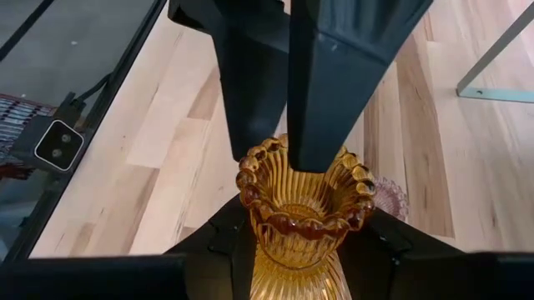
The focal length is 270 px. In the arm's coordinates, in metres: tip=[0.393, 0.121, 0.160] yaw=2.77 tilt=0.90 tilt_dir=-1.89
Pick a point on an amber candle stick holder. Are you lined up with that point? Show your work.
Amber candle stick holder: at (306, 207)
Where the gripper would land if lowered vertically: (297, 198)
Error right in the picture ≈ 0.003 m
Error up in the picture ≈ -0.007 m
Picture right, in the arm's axes = (cos(yaw), sin(yaw)) = (cos(2.77), sin(2.77)) = (-0.932, 0.363)
Picture up, in the arm's axes = (-sin(yaw), cos(yaw)) = (-0.363, -0.932)
Move = error right × picture right + error up × picture up = 0.003 × (-0.932, 0.363) + (-0.007) × (-0.363, -0.932) = (0.000, 0.008) m
New position = tip + move = (0.393, 0.121) + (0.000, 0.008) = (0.393, 0.129) m
Distance to move = √(0.000² + 0.008²) = 0.008 m
Lined up (within 0.02 m)? 0.008 < 0.02, so yes
